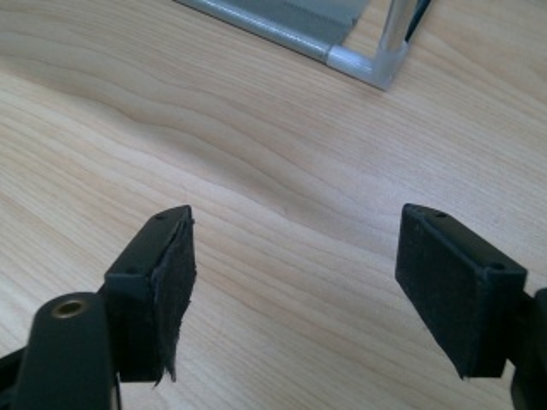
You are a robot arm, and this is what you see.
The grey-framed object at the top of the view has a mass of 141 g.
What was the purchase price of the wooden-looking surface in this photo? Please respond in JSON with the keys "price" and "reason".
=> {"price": null, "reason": "The price of the surface cannot be determined from a photo."}
Which is at a greater distance from the camera, the spot at pixel x=195, y=303 or the point seen at x=366, y=65?
=> the point seen at x=366, y=65
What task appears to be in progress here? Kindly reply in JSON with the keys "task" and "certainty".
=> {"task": "The gripper is open above the surface and holds nothing; the specific task cannot be determined from this image alone.", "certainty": "low"}
How far into the scene is the spot at pixel x=282, y=72, counting from the camera, in m?
=> 0.205 metres
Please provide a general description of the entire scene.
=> Two black gripper fingers, set apart from each other, extend into the view over a light surface with a wood-grain pattern. At the top edge, part of an object with a grey tubular frame and grey material is visible. The surface between the fingers is empty.
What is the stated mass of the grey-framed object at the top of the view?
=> 141 g
